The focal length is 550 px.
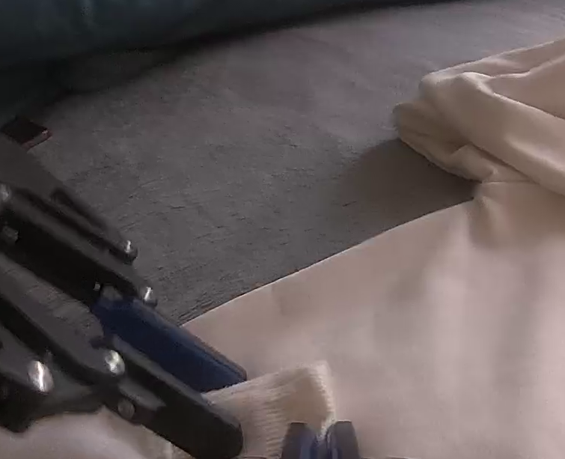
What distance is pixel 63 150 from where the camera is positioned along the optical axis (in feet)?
1.397

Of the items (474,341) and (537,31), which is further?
(537,31)

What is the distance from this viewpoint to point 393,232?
23.1 cm

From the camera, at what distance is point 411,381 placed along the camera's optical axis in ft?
0.562

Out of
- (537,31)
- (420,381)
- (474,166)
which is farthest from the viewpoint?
(537,31)

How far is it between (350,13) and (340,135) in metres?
0.314

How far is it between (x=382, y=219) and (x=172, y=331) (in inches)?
4.61

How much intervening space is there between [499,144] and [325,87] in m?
0.194

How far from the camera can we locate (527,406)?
152 millimetres

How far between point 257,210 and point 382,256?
0.278ft

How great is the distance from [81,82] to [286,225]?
1.186 ft

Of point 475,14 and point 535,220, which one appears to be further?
point 475,14

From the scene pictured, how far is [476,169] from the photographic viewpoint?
0.806ft

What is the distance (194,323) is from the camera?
0.704 ft

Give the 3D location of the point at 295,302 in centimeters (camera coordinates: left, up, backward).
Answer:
(-0.5, -2.7, -21.2)

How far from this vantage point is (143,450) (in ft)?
0.551

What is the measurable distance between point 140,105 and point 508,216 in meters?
0.338

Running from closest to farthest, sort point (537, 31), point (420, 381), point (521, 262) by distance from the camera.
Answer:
point (420, 381) < point (521, 262) < point (537, 31)

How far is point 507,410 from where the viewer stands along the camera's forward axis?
0.153m

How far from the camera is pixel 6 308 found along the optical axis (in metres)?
0.132

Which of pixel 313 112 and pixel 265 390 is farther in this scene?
pixel 313 112

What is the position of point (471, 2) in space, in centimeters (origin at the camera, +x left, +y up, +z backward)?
(-21.3, 27.0, -59.1)

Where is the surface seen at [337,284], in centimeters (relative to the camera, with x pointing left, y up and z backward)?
(-2.1, -2.1, -21.5)
